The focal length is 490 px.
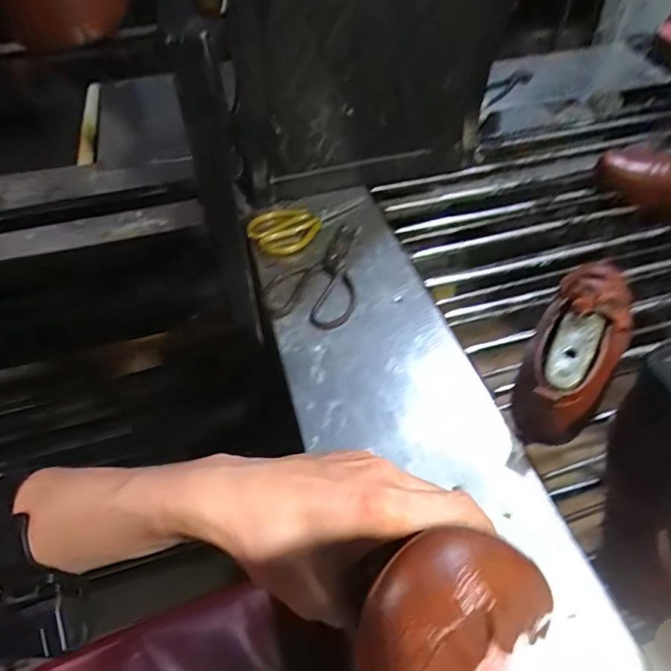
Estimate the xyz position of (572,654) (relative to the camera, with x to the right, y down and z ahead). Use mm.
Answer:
(183, 246, 377)

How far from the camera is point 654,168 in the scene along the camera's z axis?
77.3cm

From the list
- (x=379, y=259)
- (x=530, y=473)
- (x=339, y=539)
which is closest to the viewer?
(x=339, y=539)

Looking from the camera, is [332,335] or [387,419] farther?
[332,335]

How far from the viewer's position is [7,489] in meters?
0.306

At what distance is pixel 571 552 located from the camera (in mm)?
421

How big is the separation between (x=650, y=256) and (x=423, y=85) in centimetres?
44.0

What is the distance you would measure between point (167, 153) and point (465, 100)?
481 mm

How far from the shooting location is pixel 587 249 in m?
0.773

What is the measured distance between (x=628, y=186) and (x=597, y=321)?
16.78 inches

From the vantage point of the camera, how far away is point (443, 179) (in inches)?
34.25

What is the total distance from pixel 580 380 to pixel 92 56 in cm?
47.3

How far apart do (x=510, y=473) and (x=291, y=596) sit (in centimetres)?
28.8

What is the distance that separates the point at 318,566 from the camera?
266 millimetres

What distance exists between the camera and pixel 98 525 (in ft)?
0.921

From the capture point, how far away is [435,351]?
23.07 inches

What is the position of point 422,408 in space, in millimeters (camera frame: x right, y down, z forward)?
(95, 79, 534)

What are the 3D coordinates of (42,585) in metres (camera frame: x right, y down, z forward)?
(-0.179, 0.153, 0.299)

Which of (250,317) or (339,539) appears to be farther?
(250,317)

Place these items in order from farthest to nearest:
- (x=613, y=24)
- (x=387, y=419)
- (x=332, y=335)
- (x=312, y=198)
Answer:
(x=613, y=24) > (x=312, y=198) > (x=332, y=335) > (x=387, y=419)

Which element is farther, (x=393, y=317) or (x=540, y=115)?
(x=540, y=115)

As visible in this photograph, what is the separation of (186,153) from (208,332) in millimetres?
390

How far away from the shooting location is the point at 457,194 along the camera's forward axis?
2.849ft
